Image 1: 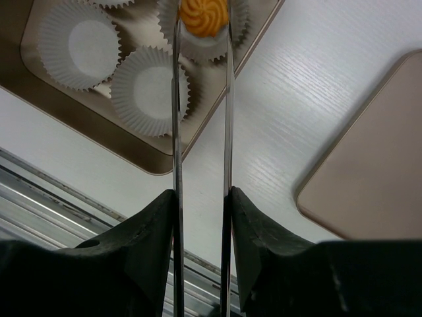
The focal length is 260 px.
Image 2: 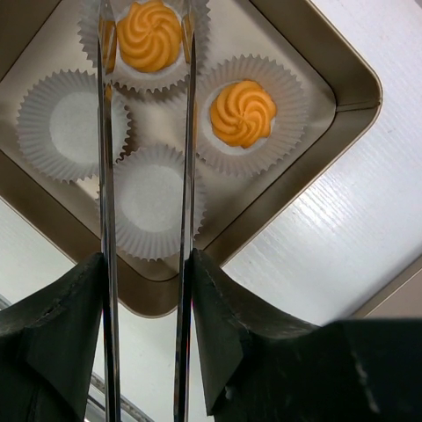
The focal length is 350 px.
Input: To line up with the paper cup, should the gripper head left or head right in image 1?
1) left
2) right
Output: 1) left
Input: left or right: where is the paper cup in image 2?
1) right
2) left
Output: 2) left
